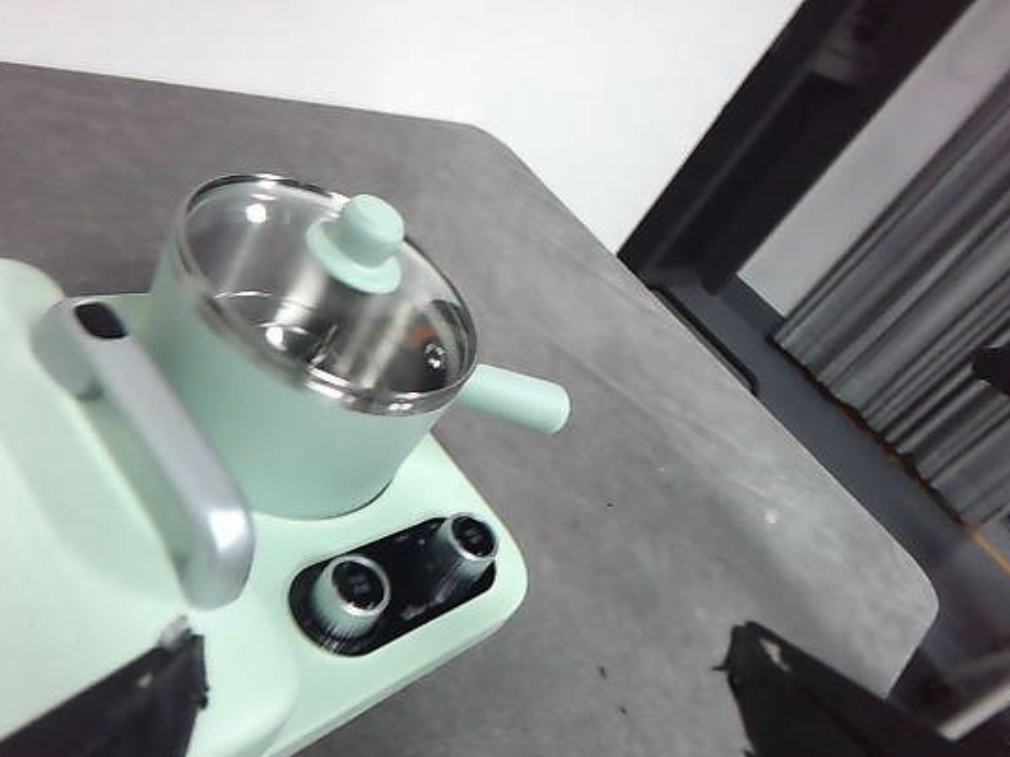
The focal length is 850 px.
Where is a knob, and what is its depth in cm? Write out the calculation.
Location: (348, 599)
Opposite edges: (327, 632), (370, 561)
Size in pixels = √((370 − 327)² + (632 − 561)²) = 83 px
Actual size ≈ 3.7 cm
Distance from the camera = focal length × actual size / size in pixels = 850 × 3.7 / 83 = 37.9 cm
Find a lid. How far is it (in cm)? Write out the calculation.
Location: (302, 271)
Opposite edges: (178, 223), (474, 350)
Size in pixels = √((474 − 178)² + (350 − 223)²) = 322 px
Actual size ≈ 15.2 cm
Distance from the camera = focal length × actual size / size in pixels = 850 × 15.2 / 322 = 40.1 cm
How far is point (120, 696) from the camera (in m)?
0.100
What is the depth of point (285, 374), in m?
0.358
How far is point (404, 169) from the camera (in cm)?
90.4
